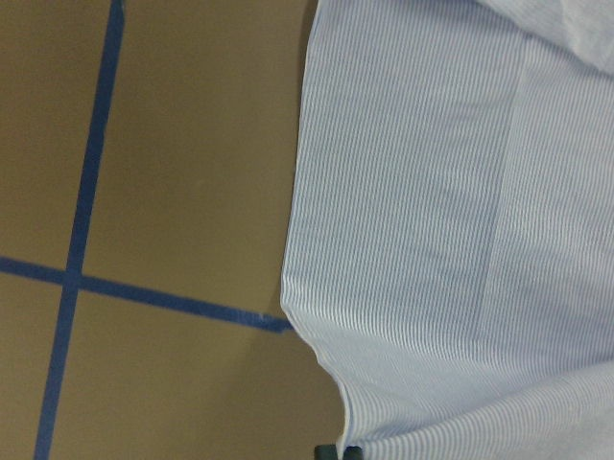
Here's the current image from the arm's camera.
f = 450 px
Measured from the camera, the spot at (502, 223) is 28.5 cm away.
The range from the camera to the spot at (410, 241) is 28.5 cm.
The vector from the spot at (311, 206) to the spot at (502, 223) has a length of 12.2 cm.
Straight-line distance, the spot at (362, 141) to the spot at (536, 241): 12.8 cm.
From the look of it, the spot at (550, 348) is 29.2 cm from the camera.
The direct distance between the spot at (550, 348) and the spot at (204, 276) works out to 23.0 cm.
The spot at (536, 241) is at a depth of 28.4 cm.
